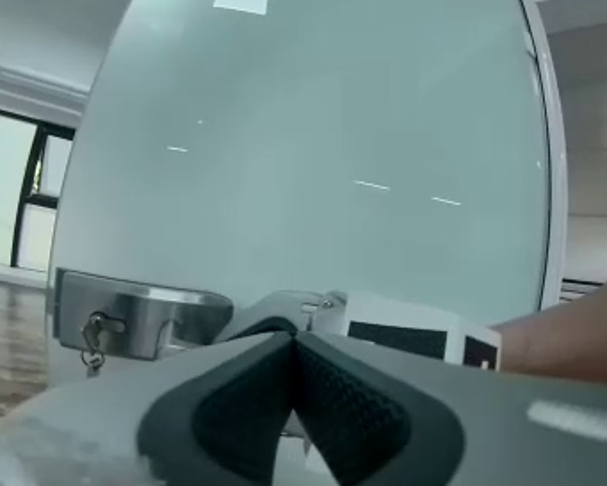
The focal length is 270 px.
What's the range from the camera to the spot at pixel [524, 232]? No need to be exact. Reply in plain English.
449 millimeters or so.
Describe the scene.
A gripper with dark, textured fingers is in front of a frosted glass door. A metal lock with keys hanging from it is on the left, and part of a person's arm shows on the right. A window and a brownish floor can be seen at the left edge.
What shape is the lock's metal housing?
Long, with a rounded end
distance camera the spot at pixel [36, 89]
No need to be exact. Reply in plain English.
I'd say 1587 millimeters.
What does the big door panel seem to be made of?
It seems to be made of frosted glass.
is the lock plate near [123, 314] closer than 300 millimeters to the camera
yes
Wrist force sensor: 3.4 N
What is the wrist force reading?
The wrist force sensor reads 3.4 N.
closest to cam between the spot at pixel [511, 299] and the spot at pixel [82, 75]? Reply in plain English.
the spot at pixel [511, 299]
